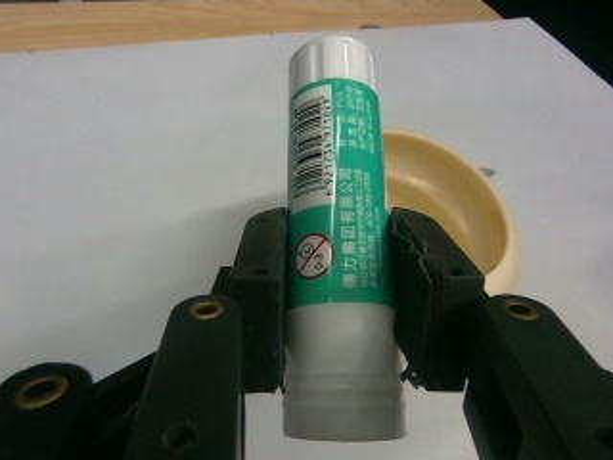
between the surface at column 163, row 211 and the surface at column 351, row 156 which is further from camera
Reply in plain English.

The surface at column 163, row 211, I'd say.

How far back from the lens is the surface at column 487, row 140? Reply in plain English.

Approximately 38.2 centimetres.

Do you think the surface at column 332, row 424 or the surface at column 158, row 207 is closer to the camera? Reply in plain English.

It looks like the surface at column 332, row 424 is nearer.

Depth of the surface at column 73, row 106 from the viewer? Reply in plain English.

Around 27.9 centimetres.

Would you say the surface at column 426, row 269 sits under 20 centimetres away from the camera?

yes

The surface at column 351, row 156 is how far from the surface at column 158, row 207? Reply in plain English.

Just about 18.9 centimetres.

